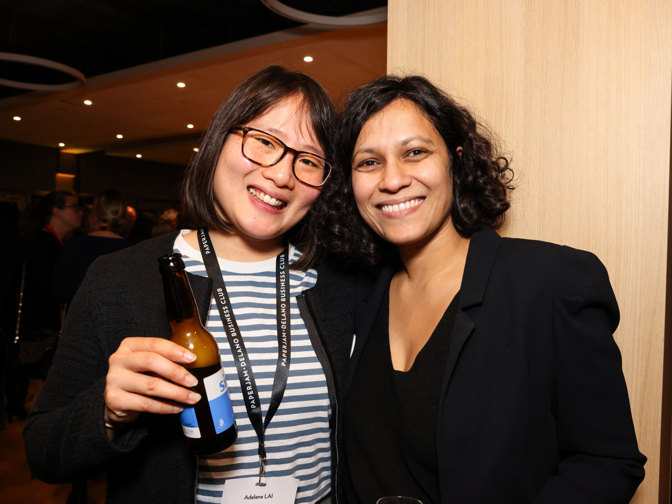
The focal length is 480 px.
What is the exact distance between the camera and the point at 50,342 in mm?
4107

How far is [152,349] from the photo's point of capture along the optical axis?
96cm

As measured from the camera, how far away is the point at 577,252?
127 centimetres

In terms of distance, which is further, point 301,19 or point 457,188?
point 301,19

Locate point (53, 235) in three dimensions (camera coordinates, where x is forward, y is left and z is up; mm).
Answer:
(4473, 2592, 153)

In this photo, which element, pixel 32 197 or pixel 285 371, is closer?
pixel 285 371

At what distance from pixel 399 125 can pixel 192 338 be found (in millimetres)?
851

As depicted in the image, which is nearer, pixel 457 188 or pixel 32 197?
pixel 457 188

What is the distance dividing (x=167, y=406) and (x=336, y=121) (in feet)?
3.28

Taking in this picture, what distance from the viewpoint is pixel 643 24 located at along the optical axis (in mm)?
1412

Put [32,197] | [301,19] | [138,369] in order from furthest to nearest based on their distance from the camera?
[32,197], [301,19], [138,369]

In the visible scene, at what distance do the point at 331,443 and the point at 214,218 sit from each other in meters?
0.75

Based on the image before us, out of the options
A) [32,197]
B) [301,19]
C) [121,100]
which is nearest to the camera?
[301,19]

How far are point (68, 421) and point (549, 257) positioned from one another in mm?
1237

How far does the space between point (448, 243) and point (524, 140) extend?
1.47ft

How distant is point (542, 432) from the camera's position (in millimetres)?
1220

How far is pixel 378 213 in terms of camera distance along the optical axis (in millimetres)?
1480

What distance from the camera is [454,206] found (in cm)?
156

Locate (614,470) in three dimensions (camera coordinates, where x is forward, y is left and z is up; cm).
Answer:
(111, -65, -51)

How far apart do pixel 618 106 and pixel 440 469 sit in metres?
1.18

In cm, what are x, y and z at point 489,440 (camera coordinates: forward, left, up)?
(118, -37, -46)

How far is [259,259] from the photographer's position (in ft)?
4.91

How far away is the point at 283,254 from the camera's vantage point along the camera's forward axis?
1.54m
